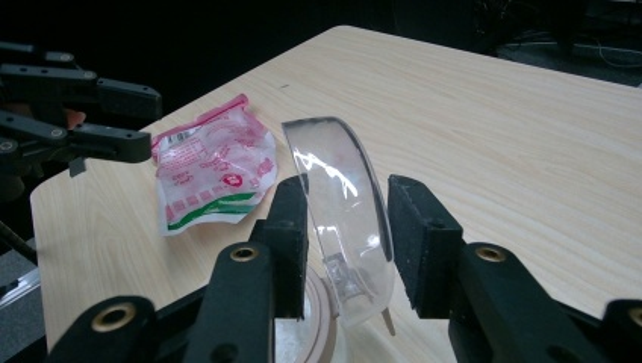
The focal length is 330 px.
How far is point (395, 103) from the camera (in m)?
0.422
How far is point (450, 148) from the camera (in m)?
0.344
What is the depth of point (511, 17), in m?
1.588
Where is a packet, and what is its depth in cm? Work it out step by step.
Pixel: (215, 153)
Edge pixels: (156, 174), (275, 151)
Apparent span = √((275 − 156)² + (174 − 151)²) = 121 px
True span ≈ 13.4 cm
Distance = focal length × true span ÷ apparent span = 330 × 13.4 ÷ 121 = 36.5 cm
